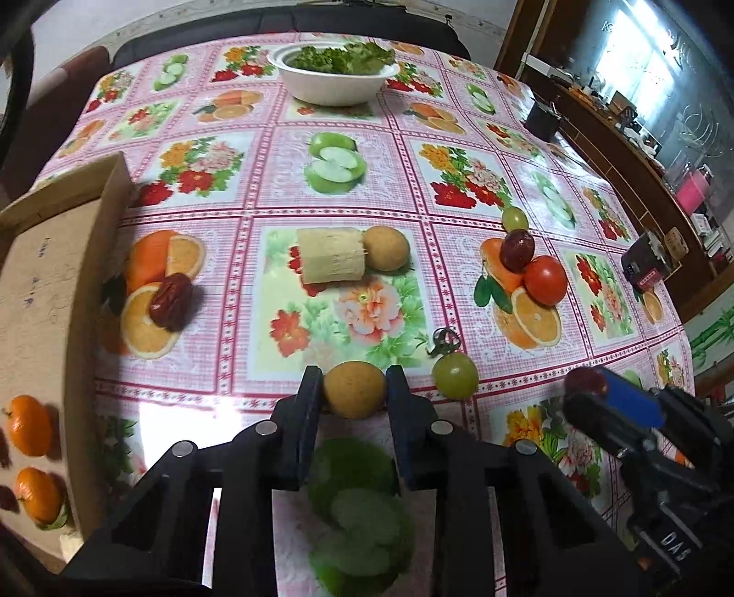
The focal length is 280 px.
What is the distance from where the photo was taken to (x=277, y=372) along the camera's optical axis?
12.9 cm

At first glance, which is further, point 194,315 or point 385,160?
point 385,160

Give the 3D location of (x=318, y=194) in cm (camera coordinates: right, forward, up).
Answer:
(-2.4, 18.9, 7.6)

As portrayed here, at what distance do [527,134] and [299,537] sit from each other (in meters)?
0.542

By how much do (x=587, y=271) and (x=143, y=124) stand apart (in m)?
0.513

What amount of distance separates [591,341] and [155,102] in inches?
21.84

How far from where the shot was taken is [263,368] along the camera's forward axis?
0.129 meters

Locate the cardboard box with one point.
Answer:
[99,257]

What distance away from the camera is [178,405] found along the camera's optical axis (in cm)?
11.2

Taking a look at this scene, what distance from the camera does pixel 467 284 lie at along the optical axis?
0.169 m

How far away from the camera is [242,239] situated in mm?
163

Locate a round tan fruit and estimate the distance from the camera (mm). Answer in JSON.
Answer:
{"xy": [354, 389], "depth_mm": 110}

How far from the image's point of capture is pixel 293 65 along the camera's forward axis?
22.3 centimetres

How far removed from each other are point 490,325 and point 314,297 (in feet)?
0.345

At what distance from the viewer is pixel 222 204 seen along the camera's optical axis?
0.175 m

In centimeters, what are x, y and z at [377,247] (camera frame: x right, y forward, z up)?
(1.3, 14.8, 2.9)

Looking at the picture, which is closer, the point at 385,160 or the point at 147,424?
the point at 147,424

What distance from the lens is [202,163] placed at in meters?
0.193

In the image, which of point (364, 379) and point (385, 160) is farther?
point (385, 160)
